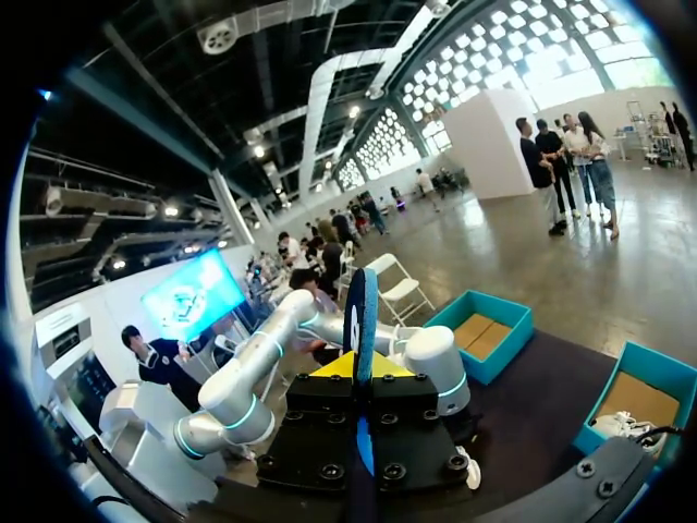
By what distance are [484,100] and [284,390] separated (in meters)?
6.725

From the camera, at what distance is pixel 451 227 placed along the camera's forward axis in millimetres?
4976

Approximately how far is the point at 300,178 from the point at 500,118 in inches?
249.89

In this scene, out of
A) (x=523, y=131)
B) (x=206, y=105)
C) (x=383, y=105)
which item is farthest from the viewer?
(x=383, y=105)

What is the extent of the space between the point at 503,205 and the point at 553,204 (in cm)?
240.4

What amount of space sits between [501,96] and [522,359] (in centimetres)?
586.9

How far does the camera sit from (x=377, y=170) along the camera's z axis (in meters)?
7.588

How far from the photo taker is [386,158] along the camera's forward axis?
7445 millimetres

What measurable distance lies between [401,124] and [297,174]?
4.035 metres

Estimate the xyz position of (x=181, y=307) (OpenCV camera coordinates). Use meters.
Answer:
(-1.799, 0.395, 1.715)

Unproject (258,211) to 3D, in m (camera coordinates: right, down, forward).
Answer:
(-3.667, -1.953, 7.270)

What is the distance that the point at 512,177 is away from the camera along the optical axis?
14.402ft

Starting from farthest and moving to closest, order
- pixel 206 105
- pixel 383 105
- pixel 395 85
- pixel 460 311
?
1. pixel 383 105
2. pixel 395 85
3. pixel 206 105
4. pixel 460 311

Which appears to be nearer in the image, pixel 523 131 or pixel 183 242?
pixel 523 131

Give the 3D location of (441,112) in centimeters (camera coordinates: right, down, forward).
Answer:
(239.1, -475.3, 557.6)

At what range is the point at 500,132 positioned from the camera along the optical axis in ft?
12.884

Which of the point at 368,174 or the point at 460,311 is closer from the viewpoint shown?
the point at 460,311

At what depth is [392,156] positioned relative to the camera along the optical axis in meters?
7.391

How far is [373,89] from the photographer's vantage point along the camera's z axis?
539.8cm

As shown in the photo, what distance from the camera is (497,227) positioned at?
3709mm

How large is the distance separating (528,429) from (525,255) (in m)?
2.767

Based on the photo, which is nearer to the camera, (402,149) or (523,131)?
(523,131)

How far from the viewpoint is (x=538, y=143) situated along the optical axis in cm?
228.9
